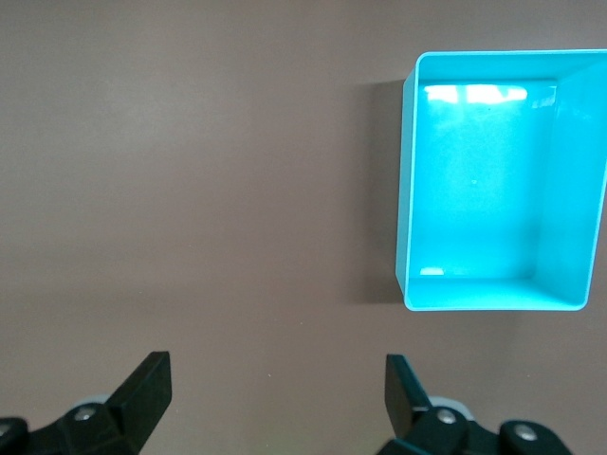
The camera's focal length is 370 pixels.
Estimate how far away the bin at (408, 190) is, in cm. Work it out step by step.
Real size ≈ 31.6 cm
Edges: (500, 51), (500, 310)
Size in pixels = 310 − 51 = 259 px
Depth = focal length × real size / size in pixels = 370 × 31.6 / 259 = 45.1 cm
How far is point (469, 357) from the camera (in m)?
0.605
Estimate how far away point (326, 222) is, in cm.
56.4
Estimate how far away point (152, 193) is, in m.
0.561
